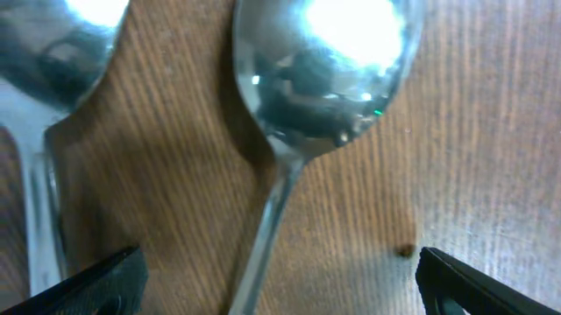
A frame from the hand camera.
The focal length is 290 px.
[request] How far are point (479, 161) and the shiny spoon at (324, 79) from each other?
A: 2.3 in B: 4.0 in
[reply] A: 2.3 in
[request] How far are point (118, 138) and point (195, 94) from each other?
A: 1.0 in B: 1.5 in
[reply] A: 1.0 in
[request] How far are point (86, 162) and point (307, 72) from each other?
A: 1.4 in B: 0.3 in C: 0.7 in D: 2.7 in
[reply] D: 2.7 in
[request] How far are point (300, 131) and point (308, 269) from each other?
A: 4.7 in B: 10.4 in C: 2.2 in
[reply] C: 2.2 in
